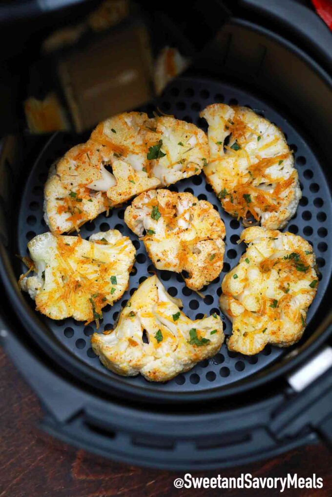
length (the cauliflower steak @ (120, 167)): 0.110 metres.
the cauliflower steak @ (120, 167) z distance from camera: 0.433 metres.
